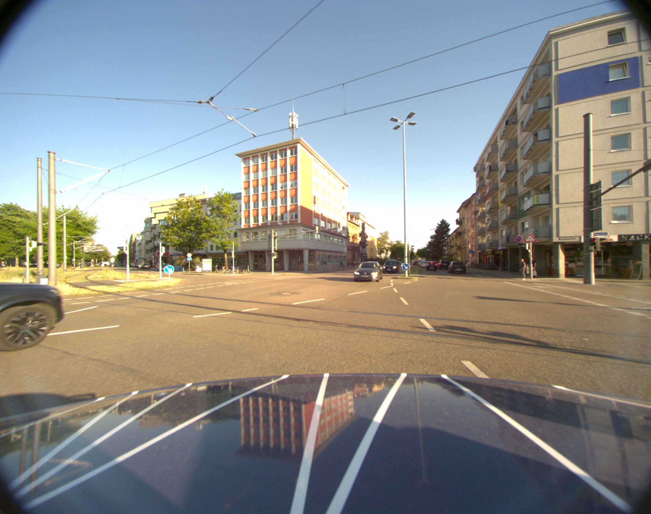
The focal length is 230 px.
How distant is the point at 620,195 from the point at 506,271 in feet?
41.9

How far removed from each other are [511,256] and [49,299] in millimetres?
38747

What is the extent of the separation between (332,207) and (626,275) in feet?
138

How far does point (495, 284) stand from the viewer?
15.1m

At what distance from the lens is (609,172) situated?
18056 millimetres

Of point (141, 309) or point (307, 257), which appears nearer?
point (141, 309)

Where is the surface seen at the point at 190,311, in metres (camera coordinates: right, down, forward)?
(-4.69, 1.77, 7.84)

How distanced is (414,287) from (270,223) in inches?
1309

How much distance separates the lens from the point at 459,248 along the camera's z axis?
2634 inches

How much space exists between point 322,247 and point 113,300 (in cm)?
3776

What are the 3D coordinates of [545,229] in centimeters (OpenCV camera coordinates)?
(1897, -262, 1982)

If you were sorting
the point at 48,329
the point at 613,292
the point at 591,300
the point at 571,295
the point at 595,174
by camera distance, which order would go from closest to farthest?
the point at 48,329
the point at 591,300
the point at 571,295
the point at 613,292
the point at 595,174

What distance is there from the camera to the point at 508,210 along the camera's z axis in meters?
29.7

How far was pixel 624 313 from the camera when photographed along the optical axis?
677 cm

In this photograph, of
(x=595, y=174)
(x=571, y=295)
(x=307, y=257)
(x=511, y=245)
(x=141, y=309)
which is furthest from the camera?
(x=307, y=257)

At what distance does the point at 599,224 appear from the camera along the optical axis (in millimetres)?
18201

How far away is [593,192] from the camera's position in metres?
15.7

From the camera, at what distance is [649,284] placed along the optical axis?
586 inches

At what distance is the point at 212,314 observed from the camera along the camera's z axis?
7371mm

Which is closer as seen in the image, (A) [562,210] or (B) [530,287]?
(B) [530,287]

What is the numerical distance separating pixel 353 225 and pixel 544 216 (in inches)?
1932

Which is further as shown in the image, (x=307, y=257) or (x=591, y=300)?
(x=307, y=257)

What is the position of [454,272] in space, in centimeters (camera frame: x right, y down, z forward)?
(1708, 173, 3056)
